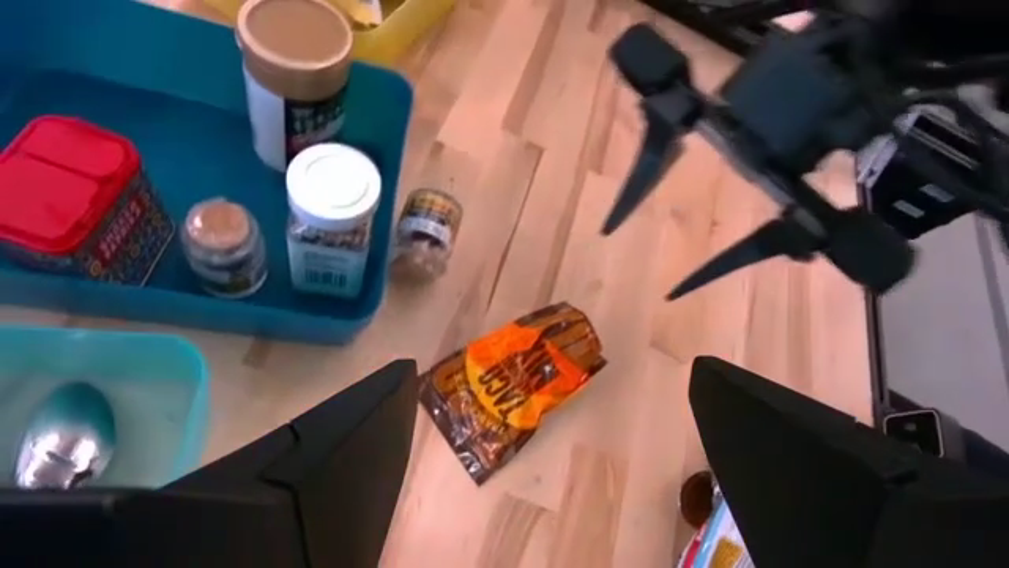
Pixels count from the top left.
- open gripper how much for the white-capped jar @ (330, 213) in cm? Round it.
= 4
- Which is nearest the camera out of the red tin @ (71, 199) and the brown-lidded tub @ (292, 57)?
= red tin
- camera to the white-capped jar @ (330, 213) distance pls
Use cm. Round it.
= 24
